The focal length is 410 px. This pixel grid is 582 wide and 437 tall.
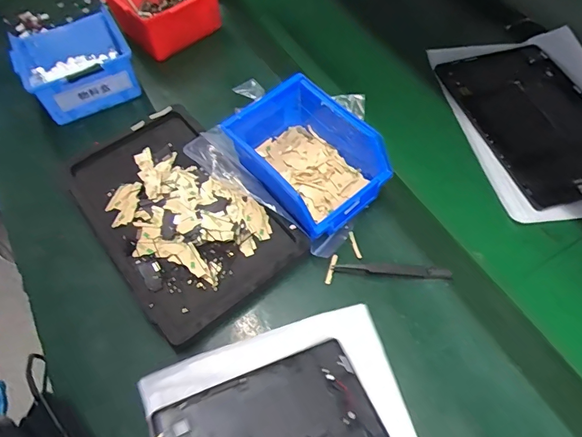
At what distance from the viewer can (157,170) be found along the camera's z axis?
0.474 metres

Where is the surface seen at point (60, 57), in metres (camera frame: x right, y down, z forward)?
(-0.356, -0.249, 0.633)

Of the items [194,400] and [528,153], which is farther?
[528,153]

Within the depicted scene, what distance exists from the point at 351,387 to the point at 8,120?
0.564m

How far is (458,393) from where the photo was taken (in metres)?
0.344

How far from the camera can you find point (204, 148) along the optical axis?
1.534 feet

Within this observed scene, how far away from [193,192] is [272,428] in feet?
0.819

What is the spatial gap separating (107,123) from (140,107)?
2.07 inches

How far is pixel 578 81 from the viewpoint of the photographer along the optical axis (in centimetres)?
57.0

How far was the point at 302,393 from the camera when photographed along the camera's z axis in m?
0.318

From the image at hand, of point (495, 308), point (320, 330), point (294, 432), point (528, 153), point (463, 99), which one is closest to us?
point (294, 432)

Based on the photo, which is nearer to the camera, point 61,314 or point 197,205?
point 61,314

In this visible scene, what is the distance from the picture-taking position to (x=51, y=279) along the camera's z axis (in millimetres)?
406

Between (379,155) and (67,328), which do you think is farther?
(379,155)

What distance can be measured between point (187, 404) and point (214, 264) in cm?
13.6

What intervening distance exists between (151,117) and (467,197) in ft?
1.289

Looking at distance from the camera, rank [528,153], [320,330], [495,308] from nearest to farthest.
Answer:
[320,330]
[495,308]
[528,153]

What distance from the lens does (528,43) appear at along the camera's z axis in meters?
0.627

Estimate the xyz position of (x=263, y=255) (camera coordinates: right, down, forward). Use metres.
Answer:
(-0.027, 0.037, 0.408)

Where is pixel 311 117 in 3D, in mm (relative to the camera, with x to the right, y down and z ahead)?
(25, -123, 504)

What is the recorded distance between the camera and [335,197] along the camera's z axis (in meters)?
0.435

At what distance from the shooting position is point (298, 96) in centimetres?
46.5

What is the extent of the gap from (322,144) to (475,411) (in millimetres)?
295
